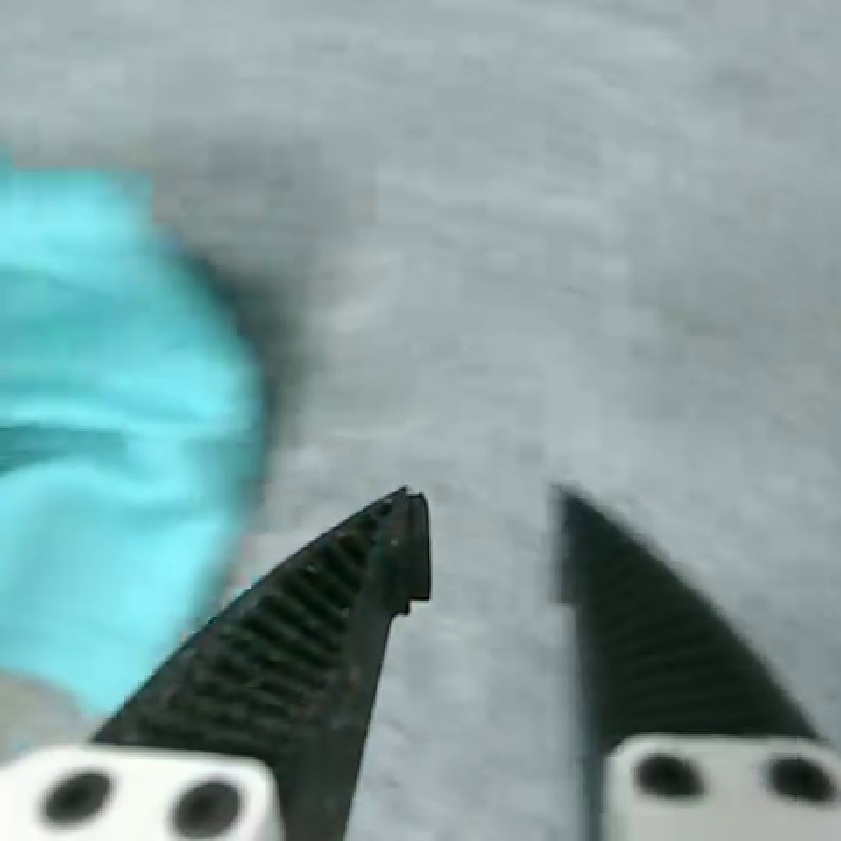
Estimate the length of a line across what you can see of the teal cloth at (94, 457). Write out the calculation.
Real size ≈ 13.7 cm
Edges: (94, 174), (94, 712)
Apparent size = 712 − 174 = 538 px
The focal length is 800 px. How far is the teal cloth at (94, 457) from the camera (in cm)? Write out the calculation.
Depth = focal length × real size ÷ apparent size = 800 × 13.7 ÷ 538 = 20.4 cm
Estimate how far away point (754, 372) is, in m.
0.20
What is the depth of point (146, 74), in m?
0.18
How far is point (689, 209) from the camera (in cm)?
18.7
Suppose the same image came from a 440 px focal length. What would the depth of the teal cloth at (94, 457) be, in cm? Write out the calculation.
Depth = focal length × real size ÷ apparent size = 440 × 13.7 ÷ 538 = 11.2 cm
